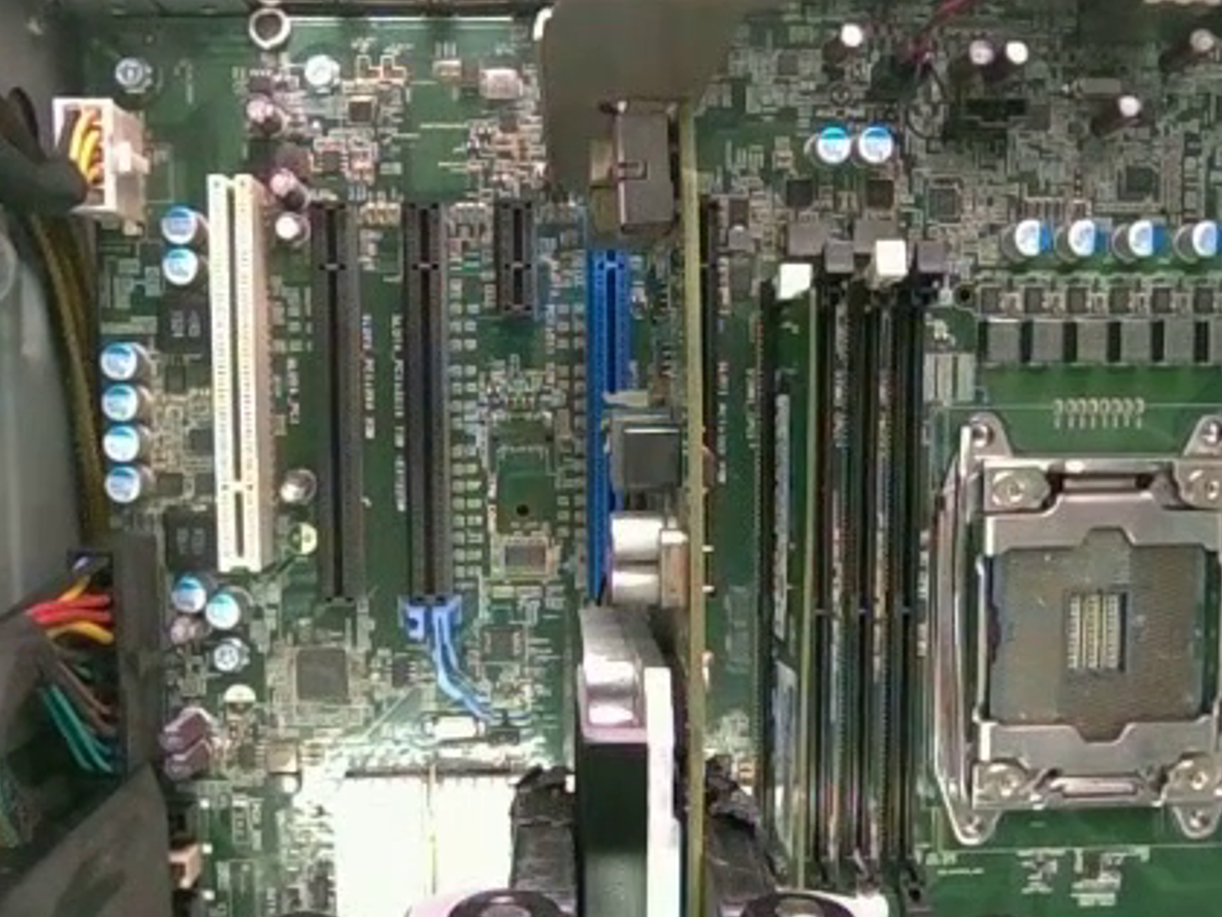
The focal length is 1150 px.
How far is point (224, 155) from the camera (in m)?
0.256
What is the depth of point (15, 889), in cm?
18.2
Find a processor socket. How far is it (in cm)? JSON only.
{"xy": [1089, 576], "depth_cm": 26.8}
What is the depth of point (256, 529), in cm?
25.0
